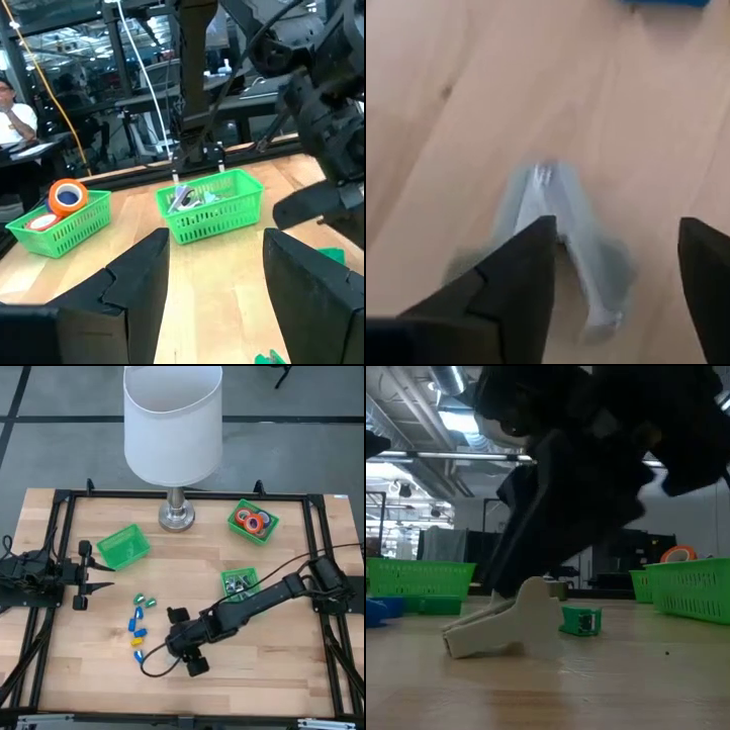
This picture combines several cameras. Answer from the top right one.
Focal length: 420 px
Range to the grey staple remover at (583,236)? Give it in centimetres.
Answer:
12.6
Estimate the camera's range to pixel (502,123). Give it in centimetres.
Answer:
14.5
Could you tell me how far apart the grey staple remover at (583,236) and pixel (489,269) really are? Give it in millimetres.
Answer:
53
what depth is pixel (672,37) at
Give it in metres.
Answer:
0.148
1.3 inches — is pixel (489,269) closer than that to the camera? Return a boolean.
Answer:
false
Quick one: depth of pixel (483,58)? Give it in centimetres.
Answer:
15.2
